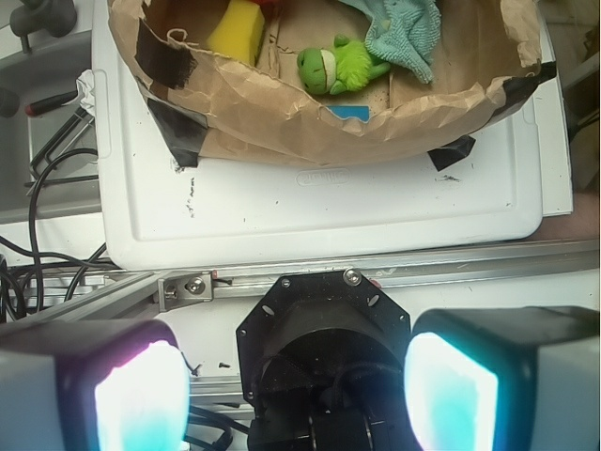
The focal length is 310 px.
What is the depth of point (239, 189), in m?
0.309
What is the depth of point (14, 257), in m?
0.379
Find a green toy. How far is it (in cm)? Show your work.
Location: (345, 68)
Edge pixels: (303, 82), (368, 53)
Span in pixels = √((368 − 303)² + (82 − 53)²) = 71 px
Actual span ≈ 6.0 cm
Distance = focal length × actual span ÷ span in pixels = 310 × 6.0 ÷ 71 = 26.2 cm
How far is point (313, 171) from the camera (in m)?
0.302
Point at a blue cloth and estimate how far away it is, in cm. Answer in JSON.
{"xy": [404, 33], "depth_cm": 24.2}
